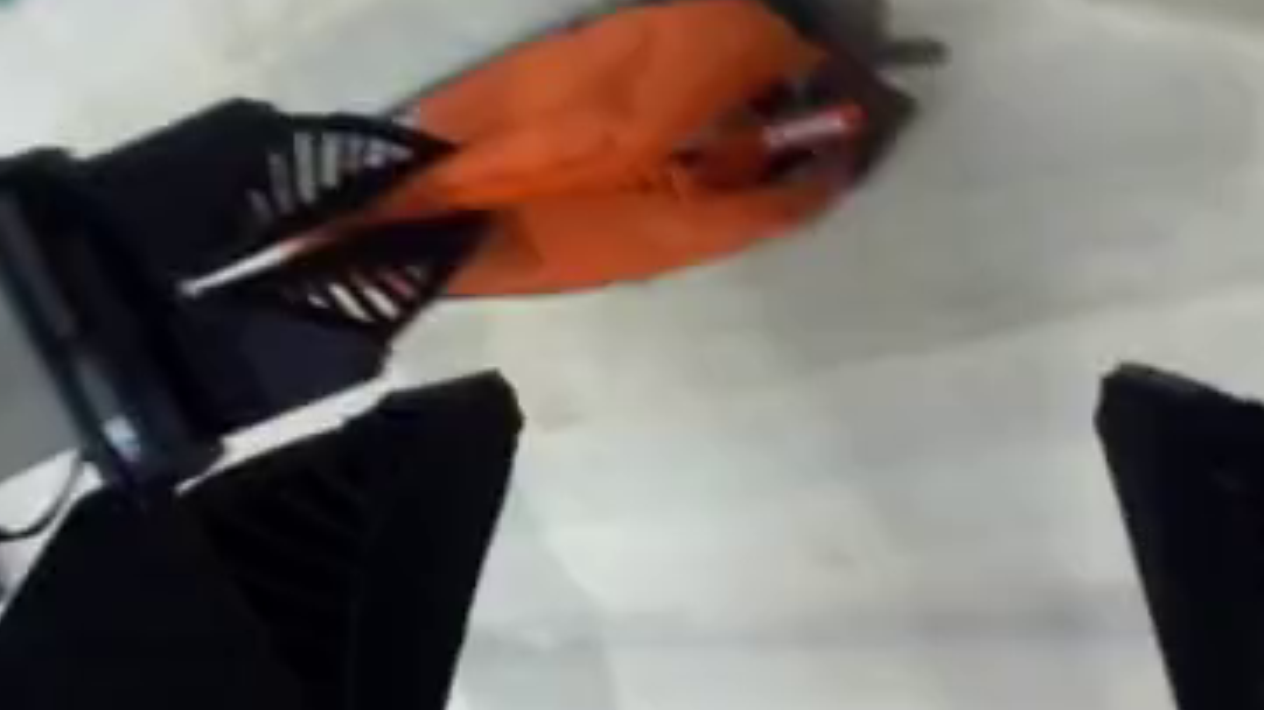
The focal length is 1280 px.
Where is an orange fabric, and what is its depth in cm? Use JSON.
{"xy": [586, 120], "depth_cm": 34.9}
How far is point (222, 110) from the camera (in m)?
0.356
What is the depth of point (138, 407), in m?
0.345
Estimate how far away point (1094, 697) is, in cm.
45.4
